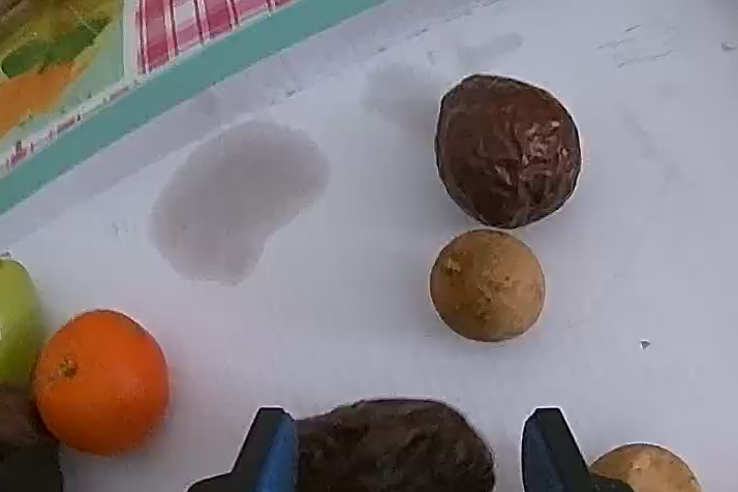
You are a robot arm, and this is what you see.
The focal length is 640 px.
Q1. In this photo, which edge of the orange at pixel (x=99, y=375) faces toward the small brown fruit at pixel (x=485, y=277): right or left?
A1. right

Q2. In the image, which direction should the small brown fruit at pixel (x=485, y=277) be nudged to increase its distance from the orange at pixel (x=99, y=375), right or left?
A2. right

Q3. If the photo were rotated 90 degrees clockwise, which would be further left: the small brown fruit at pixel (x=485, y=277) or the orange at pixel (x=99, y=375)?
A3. the orange

